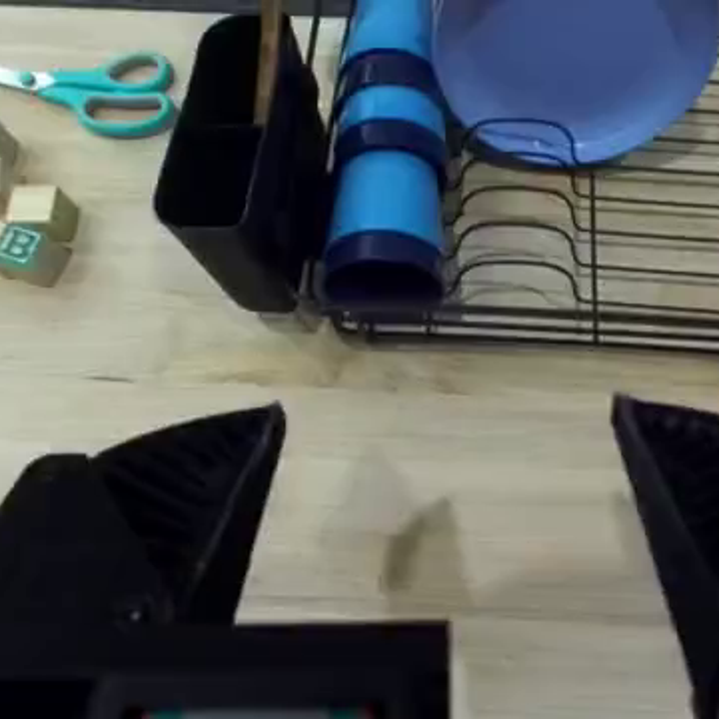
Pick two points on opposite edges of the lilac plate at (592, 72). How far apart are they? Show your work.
True size ≈ 17.0 cm
Edges: (440, 83), (704, 83)
Size in the image = 704 - 440 = 264 px
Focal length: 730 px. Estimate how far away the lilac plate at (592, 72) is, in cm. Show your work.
Depth = focal length × true size / size in the image = 730 × 17.0 / 264 = 47.0 cm
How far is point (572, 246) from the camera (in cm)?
51.9
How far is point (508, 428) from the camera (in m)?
0.473
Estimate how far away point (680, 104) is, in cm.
48.4
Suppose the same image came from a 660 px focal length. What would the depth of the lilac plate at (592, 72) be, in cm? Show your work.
Depth = focal length × true size / size in the image = 660 × 17.0 / 264 = 42.5 cm
